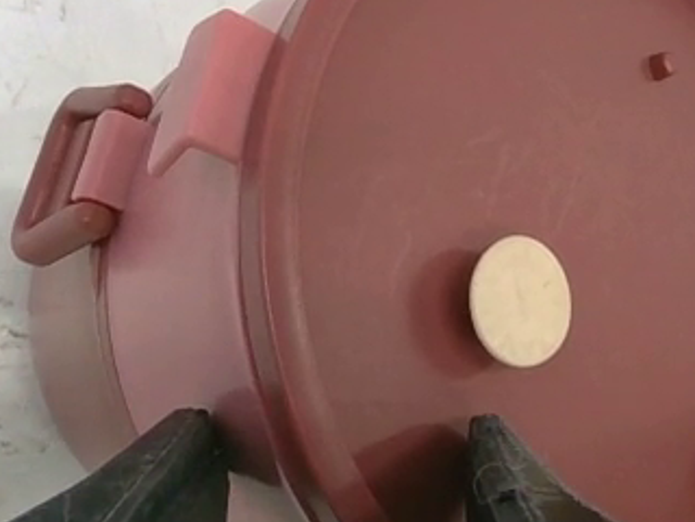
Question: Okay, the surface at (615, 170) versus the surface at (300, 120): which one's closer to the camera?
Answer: the surface at (300, 120)

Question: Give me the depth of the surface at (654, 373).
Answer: about 17.0 cm

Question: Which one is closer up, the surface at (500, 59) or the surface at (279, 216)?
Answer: the surface at (279, 216)

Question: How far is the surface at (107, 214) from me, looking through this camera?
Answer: about 16.7 cm

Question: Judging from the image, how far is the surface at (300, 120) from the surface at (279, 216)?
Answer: about 1.4 cm

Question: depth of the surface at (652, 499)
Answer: about 16.7 cm

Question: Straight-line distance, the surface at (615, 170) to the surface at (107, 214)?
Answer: about 9.1 cm

